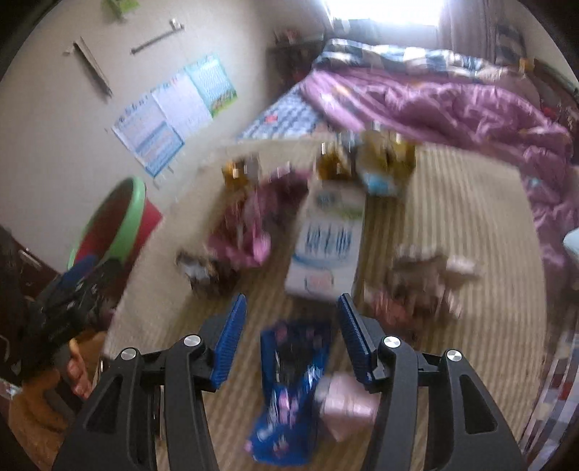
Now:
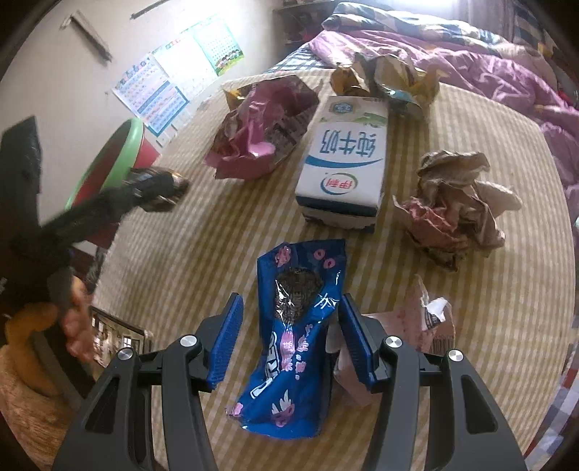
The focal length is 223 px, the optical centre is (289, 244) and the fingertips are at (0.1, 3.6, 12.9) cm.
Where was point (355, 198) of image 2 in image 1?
[331, 296]
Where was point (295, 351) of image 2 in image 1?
[289, 406]
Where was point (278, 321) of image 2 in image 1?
[277, 384]
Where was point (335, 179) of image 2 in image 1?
[316, 277]
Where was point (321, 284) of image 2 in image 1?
[310, 356]
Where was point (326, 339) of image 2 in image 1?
[315, 392]
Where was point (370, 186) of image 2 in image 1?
[343, 283]
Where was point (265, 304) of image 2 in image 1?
[267, 370]
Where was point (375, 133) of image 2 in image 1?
[352, 227]
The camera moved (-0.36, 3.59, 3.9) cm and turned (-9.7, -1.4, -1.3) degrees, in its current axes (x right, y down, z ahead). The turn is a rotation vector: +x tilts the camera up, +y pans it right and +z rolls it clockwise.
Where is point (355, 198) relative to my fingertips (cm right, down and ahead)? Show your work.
Same point in image 1: (331, 296)
Lens distortion: small
Without the rotation = (331, 296) rotated by (9.7, 1.4, 1.3) degrees = (335, 258)
Disparity in y = 258 − 198 = 60 px
Pixels from centre = 258 − 244 = 14 px
Depth = (focal length × move down − pixels from centre × move ahead) ÷ disparity = (223 × 3.59 − 14 × 3.9) ÷ 60 = (800.57 − 54.6) ÷ 60 = 745.97 ÷ 60 = 12.4 cm
Right of the camera ≈ 3.8 cm
Down from the camera ≈ -2.7 cm
From the fingertips = (right, down, depth) − fingertips = (3.8, -2.7, 12.4) − (0.1, 3.6, 12.9) = (3.7, -6.3, -0.5) cm
Between the fingers? no
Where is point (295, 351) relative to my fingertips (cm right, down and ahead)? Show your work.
Same point in image 1: (289, 406)
Lens distortion: too large to triangulate
Estimated depth ≈ 11.0 cm
Right of the camera ≈ 0.3 cm
Down from the camera ≈ 5.7 cm
From the fingertips = (right, down, depth) − fingertips = (0.3, 5.7, 11.0) − (0.1, 3.6, 12.9) = (0.2, 2.1, -1.9) cm
Between the fingers? maybe
